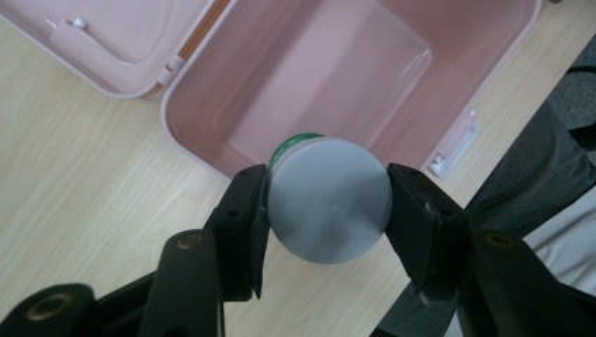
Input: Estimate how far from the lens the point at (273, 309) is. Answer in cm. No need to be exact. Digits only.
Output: 33
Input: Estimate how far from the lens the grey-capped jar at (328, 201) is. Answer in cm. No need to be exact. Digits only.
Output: 9
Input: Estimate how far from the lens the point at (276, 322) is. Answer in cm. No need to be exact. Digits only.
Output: 33
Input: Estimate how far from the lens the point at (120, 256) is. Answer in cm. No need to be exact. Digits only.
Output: 31
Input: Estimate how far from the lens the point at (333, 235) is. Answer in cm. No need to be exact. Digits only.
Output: 10
